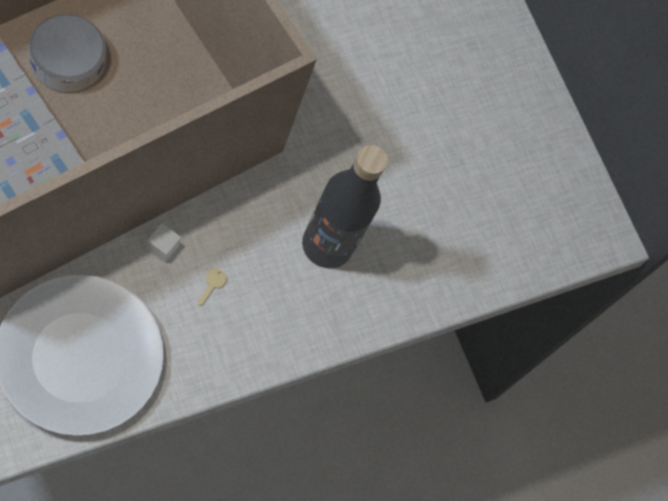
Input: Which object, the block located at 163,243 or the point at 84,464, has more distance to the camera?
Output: point at 84,464
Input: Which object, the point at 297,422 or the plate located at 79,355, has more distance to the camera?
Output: point at 297,422
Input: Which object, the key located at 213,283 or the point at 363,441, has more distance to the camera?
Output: point at 363,441
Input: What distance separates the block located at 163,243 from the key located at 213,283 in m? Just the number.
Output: 0.07
